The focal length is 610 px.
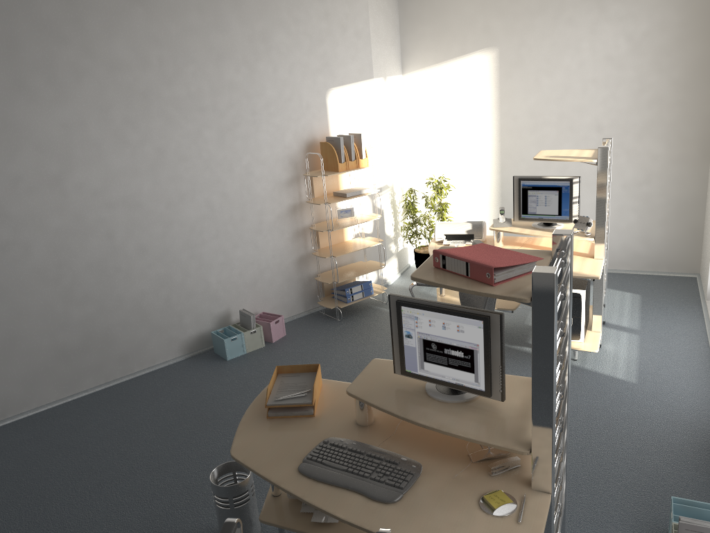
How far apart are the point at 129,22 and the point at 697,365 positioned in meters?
4.83

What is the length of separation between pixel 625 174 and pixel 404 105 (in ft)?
7.89

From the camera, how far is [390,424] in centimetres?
272

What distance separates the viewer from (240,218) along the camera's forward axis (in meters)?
5.40

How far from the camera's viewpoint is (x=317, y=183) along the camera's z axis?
18.9 feet

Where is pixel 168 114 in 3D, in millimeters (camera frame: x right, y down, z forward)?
(-1468, -1190, 4831)

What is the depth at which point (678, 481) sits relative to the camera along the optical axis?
10.8 feet

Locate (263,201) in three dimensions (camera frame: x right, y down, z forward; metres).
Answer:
(-0.82, -0.58, 5.51)

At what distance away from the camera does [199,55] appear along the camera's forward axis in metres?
4.90

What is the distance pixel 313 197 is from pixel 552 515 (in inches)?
160

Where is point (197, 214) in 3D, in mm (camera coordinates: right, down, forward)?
(-1313, -432, 5141)

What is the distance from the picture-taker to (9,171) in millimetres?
4222

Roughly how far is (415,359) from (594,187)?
438 cm

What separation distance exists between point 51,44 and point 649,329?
503 cm

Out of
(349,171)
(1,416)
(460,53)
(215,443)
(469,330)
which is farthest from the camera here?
(460,53)

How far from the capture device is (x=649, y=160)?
235 inches

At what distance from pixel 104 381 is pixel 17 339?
2.45 ft

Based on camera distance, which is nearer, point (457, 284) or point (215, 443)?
point (457, 284)

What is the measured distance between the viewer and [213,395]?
15.2ft

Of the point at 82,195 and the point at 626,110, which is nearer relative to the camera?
the point at 82,195

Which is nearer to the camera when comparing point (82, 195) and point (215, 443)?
point (215, 443)

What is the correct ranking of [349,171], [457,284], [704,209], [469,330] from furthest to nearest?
[704,209], [349,171], [469,330], [457,284]

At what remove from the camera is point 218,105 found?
508 cm
